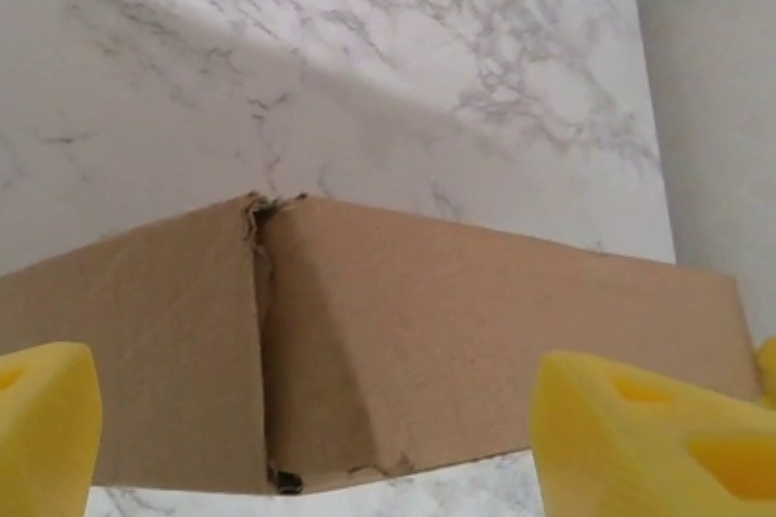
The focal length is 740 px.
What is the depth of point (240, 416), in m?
0.14
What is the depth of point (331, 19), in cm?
41.6
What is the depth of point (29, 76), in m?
0.28
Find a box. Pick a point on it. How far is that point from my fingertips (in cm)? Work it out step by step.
Where the fingertips would meet: at (318, 385), depth ≈ 9.5 cm
Box: at (303, 346), depth ≈ 13.5 cm
Ahead = object depth − fingertip depth = 13.5 − 9.5 = 4.0 cm
Right of the fingertips ≈ -0.2 cm
Down from the fingertips ≈ 0.5 cm
Total distance = √(ahead² + right² + down²) = √(4.0² + (-0.2)² + 0.5²) = 4.0 cm
